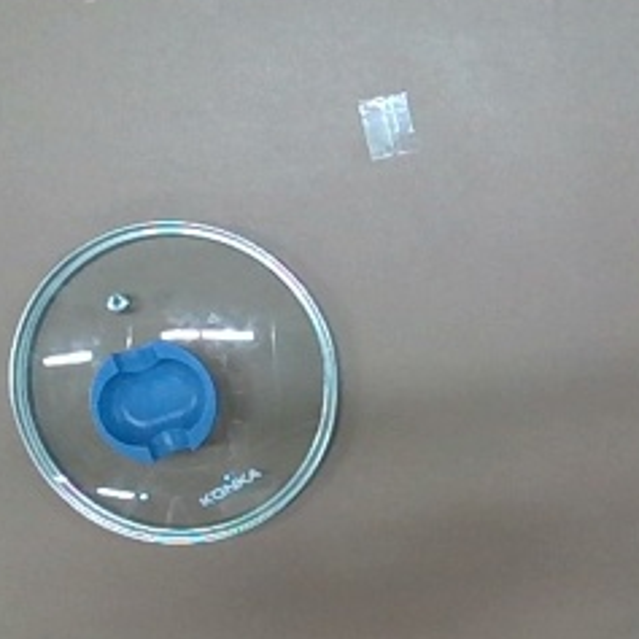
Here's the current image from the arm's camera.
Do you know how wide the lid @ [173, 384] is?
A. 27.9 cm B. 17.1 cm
B
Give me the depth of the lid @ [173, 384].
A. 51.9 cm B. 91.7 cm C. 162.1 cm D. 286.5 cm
A
